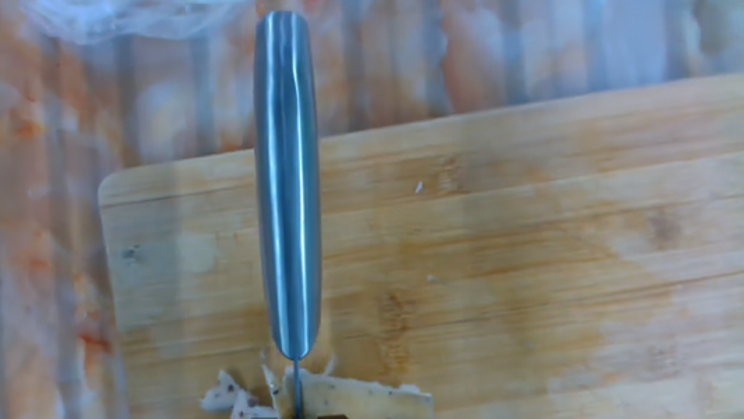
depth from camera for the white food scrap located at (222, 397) about 30.9 cm
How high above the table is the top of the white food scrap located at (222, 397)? about 1.9 cm
